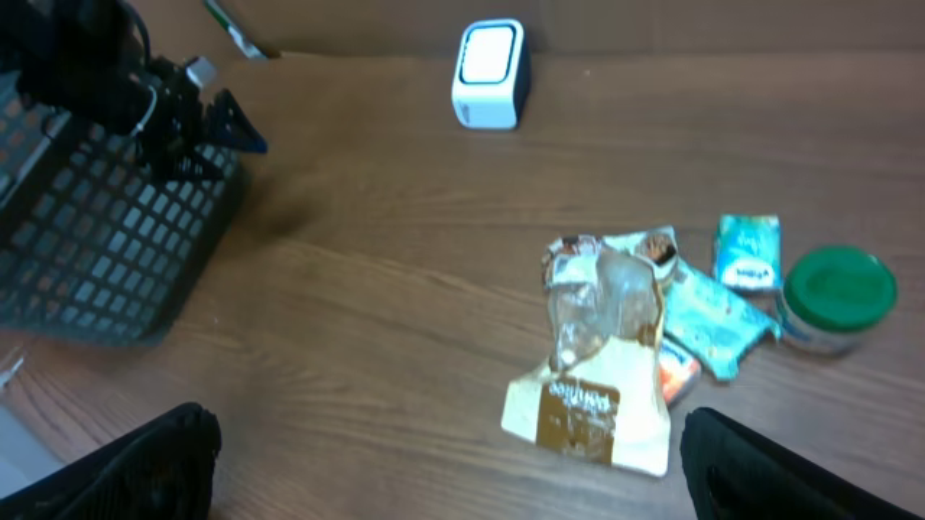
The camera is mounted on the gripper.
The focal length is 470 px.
Q: If the teal packet at (x=746, y=267) slid sideways at a constant speed, which way, right or left, would get it out of the photo later?
A: left
Q: Of the left or right border of the picture, which does the teal packet at (x=746, y=267) sit away from?
A: left
Q: Of right or left, which half of the picture lacks the jar at (x=836, y=298)?
A: left
